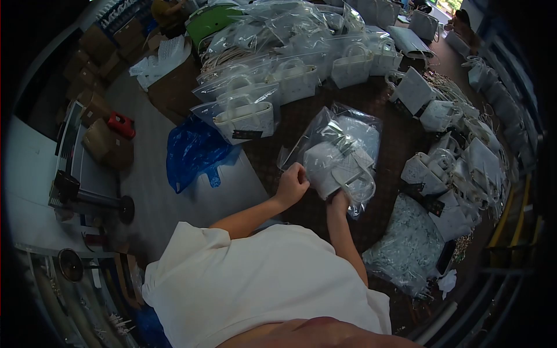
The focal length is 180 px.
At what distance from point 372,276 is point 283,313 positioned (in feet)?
1.773

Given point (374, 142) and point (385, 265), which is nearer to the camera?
point (385, 265)

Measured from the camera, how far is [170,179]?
1.330 meters

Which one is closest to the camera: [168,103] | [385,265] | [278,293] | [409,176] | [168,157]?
[278,293]

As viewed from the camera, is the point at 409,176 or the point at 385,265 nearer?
the point at 385,265

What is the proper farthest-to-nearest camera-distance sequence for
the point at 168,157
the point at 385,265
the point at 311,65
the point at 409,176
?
the point at 168,157
the point at 311,65
the point at 409,176
the point at 385,265

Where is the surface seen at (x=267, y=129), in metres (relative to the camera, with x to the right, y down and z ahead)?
(-0.039, -0.168, 0.646)

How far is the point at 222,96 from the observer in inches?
23.44

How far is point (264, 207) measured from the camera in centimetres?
42.9

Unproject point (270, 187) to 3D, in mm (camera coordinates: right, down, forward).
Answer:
(-29, 49, 672)

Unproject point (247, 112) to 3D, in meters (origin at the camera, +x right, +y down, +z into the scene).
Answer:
(-0.104, -0.213, 0.573)

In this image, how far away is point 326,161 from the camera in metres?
0.467

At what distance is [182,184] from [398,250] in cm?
153.3

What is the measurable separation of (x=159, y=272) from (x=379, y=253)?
0.611 meters

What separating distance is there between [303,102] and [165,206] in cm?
144.0

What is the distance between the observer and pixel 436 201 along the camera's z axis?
463mm

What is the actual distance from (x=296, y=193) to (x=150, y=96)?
138.5 cm

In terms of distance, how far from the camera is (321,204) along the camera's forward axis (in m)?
0.605

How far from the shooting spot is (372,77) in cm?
72.0

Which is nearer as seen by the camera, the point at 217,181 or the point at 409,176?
the point at 409,176

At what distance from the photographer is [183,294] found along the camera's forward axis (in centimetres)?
13.9

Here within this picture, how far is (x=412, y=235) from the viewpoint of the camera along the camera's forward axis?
47.6 cm

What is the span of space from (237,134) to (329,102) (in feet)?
1.404
